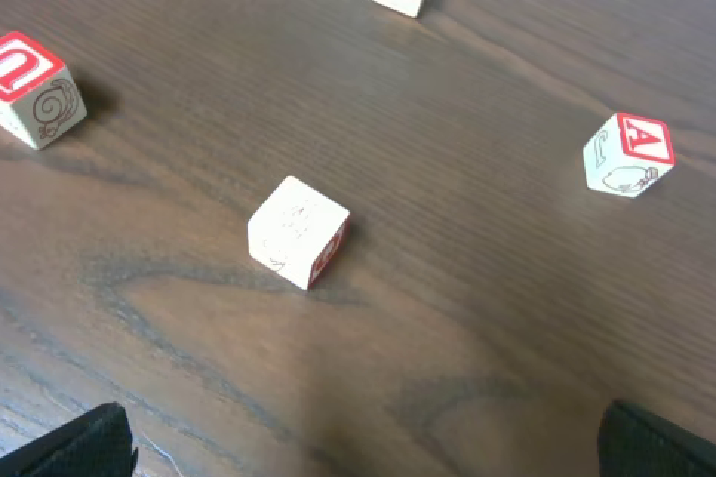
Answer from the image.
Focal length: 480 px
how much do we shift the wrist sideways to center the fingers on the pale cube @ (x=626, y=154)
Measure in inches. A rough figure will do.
Close to 5 inches to the right.
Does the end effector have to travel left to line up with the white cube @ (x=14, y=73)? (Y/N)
Y
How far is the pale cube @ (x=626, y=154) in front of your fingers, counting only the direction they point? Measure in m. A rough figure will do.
Still 0.17 meters.
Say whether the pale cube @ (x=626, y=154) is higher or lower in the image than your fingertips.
In the image, the pale cube @ (x=626, y=154) appears higher than the fingertips.
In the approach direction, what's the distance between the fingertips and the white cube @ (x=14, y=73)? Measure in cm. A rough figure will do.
The white cube @ (x=14, y=73) is 14 centimeters ahead.
